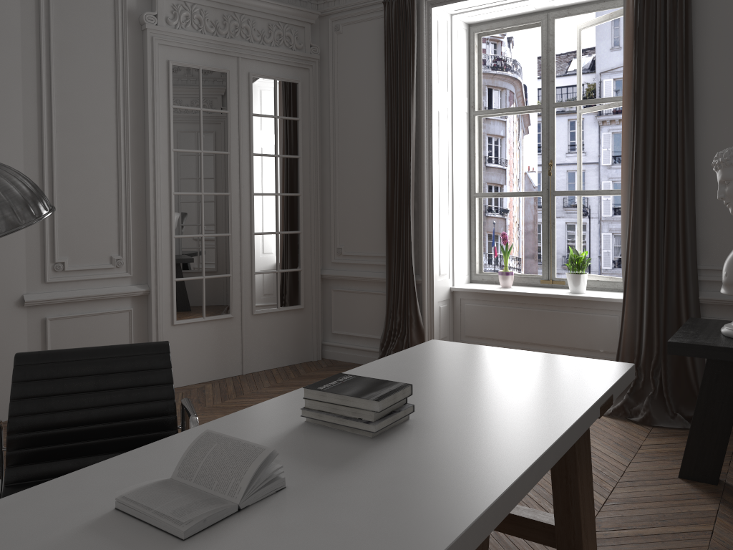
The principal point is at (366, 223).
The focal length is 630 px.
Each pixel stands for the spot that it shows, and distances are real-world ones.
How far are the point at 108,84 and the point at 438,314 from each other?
3.12 metres

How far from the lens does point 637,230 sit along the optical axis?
13.8 ft

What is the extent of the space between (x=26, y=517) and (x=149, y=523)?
0.26 m

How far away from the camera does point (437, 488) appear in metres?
1.40

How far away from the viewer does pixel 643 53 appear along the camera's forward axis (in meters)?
4.17

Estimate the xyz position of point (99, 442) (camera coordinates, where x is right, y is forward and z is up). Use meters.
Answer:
(-0.86, 2.03, -0.70)

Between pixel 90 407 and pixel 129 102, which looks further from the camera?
pixel 129 102

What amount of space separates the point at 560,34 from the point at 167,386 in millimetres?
7342

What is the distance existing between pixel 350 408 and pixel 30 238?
339 cm

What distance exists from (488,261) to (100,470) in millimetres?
7317

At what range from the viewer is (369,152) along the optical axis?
5527mm

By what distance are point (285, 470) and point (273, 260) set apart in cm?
401

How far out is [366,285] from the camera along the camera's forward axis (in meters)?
5.58

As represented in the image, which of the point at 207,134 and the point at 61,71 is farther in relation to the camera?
the point at 207,134

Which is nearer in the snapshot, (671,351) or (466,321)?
(671,351)

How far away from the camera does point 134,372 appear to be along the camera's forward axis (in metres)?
2.09

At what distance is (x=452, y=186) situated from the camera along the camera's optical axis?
547 cm

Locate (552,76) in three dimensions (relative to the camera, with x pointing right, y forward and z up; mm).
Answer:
(1548, 5272, 1221)

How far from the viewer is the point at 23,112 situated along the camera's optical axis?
424cm

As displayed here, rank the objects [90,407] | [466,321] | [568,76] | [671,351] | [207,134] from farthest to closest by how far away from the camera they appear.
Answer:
1. [568,76]
2. [466,321]
3. [207,134]
4. [671,351]
5. [90,407]

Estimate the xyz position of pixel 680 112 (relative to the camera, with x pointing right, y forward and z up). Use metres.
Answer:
(2.00, 4.03, 0.71)

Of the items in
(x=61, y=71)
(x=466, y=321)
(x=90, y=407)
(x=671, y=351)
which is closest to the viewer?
(x=90, y=407)

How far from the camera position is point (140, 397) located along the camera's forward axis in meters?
2.07
